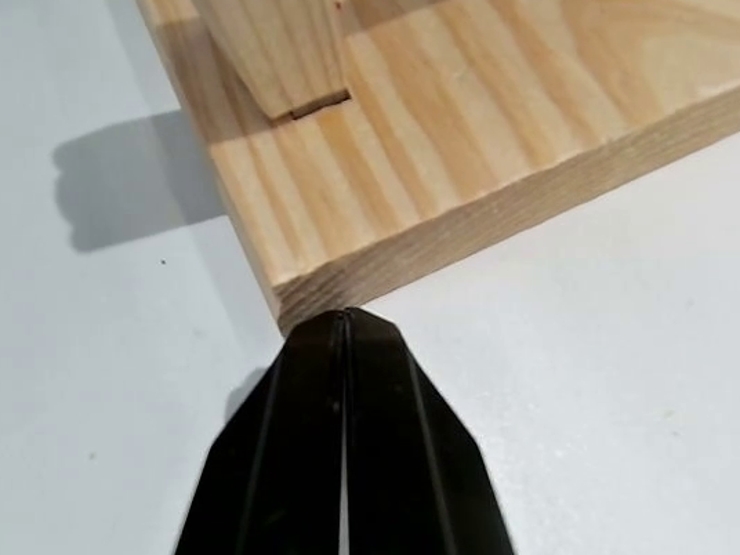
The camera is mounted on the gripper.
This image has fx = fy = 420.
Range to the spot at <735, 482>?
Looks like 3.5 in.
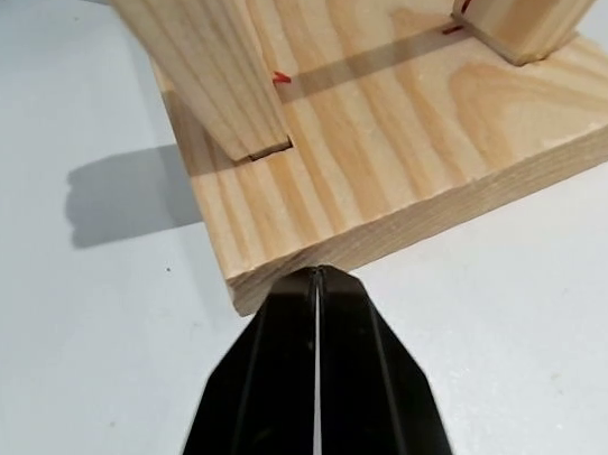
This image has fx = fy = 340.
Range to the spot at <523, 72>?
Looks like 4.8 in.
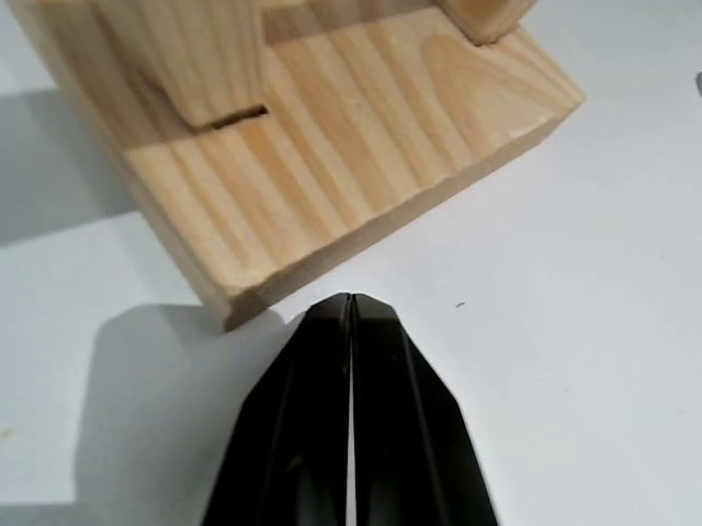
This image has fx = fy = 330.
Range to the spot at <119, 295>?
Looks like 3.6 in.
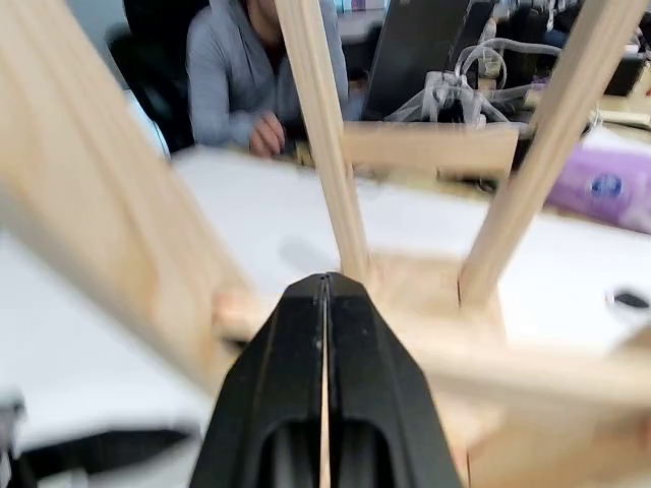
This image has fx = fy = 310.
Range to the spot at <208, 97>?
Looks like 32.6 in.
